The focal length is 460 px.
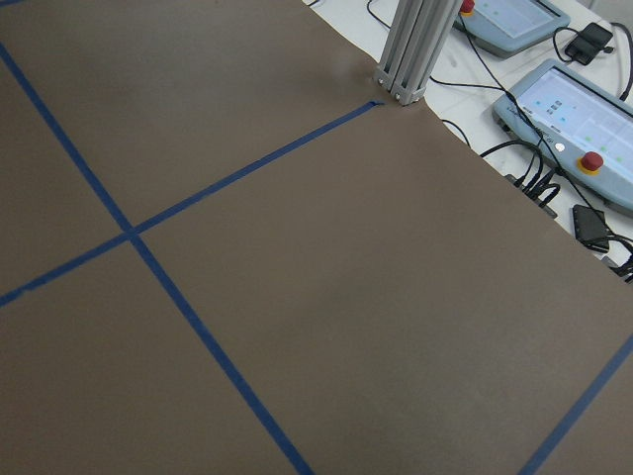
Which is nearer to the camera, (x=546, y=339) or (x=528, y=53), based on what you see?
(x=546, y=339)

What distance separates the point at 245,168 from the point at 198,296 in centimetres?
16.0

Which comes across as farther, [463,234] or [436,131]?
[436,131]

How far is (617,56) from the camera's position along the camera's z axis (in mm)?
932

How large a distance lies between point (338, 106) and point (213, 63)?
0.172 m

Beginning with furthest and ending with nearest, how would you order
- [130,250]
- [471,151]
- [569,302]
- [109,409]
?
1. [471,151]
2. [569,302]
3. [130,250]
4. [109,409]

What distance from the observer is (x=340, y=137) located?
559 mm

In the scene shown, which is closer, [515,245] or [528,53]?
[515,245]

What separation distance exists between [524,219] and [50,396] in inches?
20.04

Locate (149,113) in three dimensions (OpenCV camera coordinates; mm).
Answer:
(-196, -143, 533)

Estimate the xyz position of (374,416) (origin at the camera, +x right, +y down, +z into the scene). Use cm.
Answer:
(4.9, 15.6, 39.6)

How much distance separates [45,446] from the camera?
0.348 meters

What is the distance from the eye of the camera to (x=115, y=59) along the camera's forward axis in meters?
0.570

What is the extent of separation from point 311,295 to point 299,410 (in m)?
0.107

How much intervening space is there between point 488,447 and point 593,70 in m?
0.815

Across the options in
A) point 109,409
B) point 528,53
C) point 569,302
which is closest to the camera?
point 109,409

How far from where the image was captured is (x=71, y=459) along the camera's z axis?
0.347 m

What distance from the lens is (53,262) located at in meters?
0.424

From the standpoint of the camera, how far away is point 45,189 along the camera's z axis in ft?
1.515

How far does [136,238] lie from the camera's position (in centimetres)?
44.9

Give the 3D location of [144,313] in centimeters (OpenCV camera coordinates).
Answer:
(-15.6, 7.0, 41.3)

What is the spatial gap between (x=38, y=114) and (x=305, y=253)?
33.9cm

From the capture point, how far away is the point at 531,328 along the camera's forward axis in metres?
0.463
